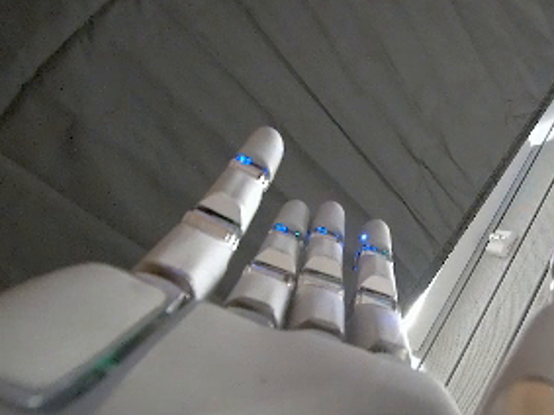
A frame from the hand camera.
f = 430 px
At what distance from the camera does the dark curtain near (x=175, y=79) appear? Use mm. about 757 mm
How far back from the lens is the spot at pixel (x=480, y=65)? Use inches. about 37.9 in
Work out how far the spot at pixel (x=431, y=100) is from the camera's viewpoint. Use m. about 0.938 m
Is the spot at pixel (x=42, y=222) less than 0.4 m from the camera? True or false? false
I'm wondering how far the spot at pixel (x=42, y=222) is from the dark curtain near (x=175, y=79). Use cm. about 26.5 cm
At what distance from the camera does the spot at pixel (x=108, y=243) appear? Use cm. about 76.0 cm
